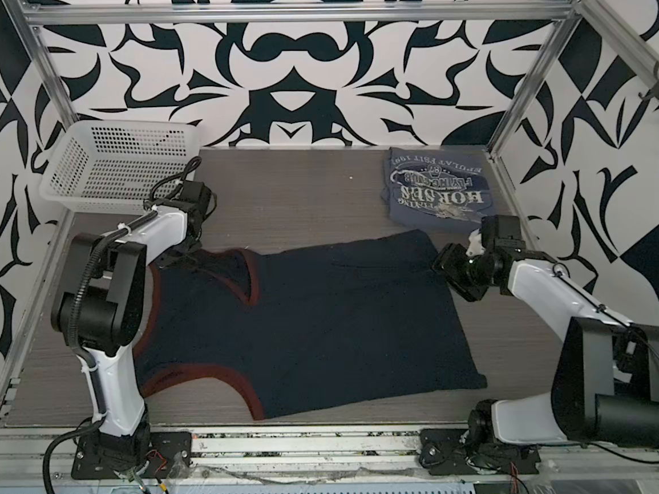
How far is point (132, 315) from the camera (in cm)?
54.7
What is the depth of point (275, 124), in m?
1.224
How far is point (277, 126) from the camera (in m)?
1.230
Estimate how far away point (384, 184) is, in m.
1.148
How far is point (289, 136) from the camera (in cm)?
125.2
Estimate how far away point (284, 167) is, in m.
1.222
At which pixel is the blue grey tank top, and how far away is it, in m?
(430, 188), 1.115 m
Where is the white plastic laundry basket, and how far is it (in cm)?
(117, 168), 118.1 cm
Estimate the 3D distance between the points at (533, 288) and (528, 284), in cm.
1.2
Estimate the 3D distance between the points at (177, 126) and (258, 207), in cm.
31.7
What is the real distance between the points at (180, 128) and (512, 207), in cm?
92.1
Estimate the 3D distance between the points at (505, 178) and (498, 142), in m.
0.103
